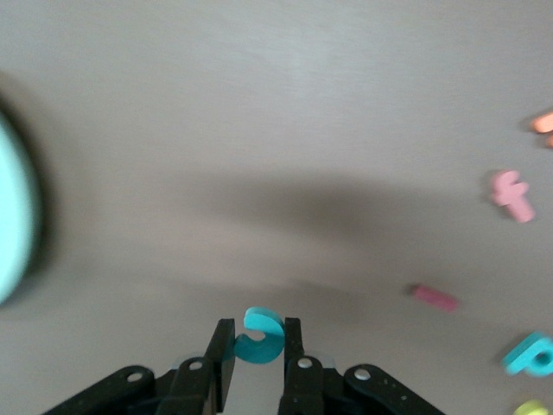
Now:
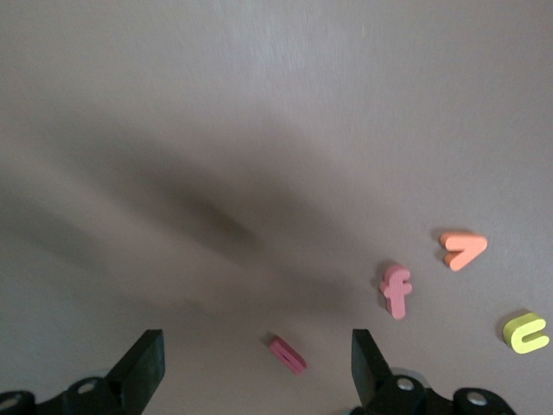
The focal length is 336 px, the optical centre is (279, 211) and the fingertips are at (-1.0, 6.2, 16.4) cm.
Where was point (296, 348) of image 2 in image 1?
[440, 289]
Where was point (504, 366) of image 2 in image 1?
out of view
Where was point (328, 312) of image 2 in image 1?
[452, 244]
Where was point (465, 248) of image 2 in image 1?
out of view
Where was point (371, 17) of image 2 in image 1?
out of view
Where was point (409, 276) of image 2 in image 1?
[519, 174]
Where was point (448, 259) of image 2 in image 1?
[550, 142]
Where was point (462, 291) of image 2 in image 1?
out of view
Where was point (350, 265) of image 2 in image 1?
[451, 192]
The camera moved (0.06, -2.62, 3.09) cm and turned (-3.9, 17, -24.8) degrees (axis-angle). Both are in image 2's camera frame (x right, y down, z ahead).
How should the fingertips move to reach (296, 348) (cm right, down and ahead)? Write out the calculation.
In image 1: (440, 289)
Lens distortion: small
Corrected for the turn = (440, 289) rotated by (3.9, -17, 24.8) degrees = (294, 295)
Shift in y = 295 - 348 = -53 px
Pixels from centre = 295 - 211 = 84 px
Depth = (focal length * move down - pixels from centre * move ahead) / shift = (336 * (-2.62) - 84 * 3.09) / (-53) = (-880.32 - 259.56) / (-53) = -1139.88 / (-53) = 21.5 cm
Right of the camera = (x - centre x) * depth / focal length = (296 - 279) * 21.5 / 336 = 1.1 cm
Down from the camera = (y - centre y) * depth / focal length = (348 - 211) * 21.5 / 336 = 8.8 cm
Offset = (right, down, depth) - fingertips = (1.1, 8.8, 21.5) - (-1.0, 6.2, 16.4) = (2.1, 2.6, 5.1) cm
Between the fingers? no
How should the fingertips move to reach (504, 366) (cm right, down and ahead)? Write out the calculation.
In image 1: out of view, so can't triangulate
Depth ≈ 23.0 cm
Right of the camera ≈ 15.6 cm
Down from the camera ≈ 10.7 cm
Offset = (right, down, depth) - fingertips = (15.6, 10.7, 23.0) - (-1.0, 6.2, 16.4) = (16.6, 4.5, 6.6) cm
Between the fingers? no
